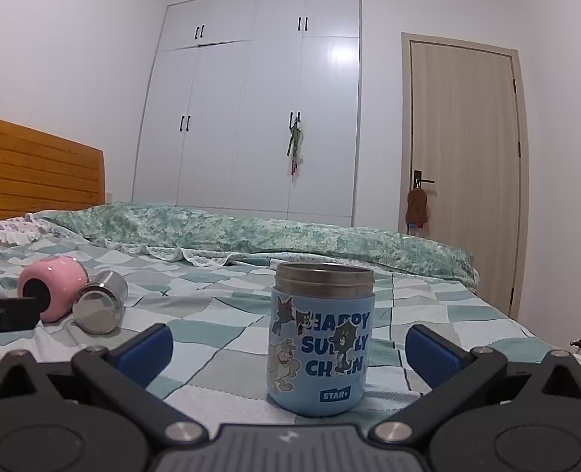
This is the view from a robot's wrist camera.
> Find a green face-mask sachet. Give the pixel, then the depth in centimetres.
There isn't a green face-mask sachet in this view.
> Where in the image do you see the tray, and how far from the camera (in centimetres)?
I can't tell, because I don't see any tray.
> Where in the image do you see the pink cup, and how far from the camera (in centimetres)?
(52,287), 38 cm
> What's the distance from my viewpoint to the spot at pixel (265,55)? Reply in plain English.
From the viewpoint of this photo, the spot at pixel (265,55) is 243 cm away.
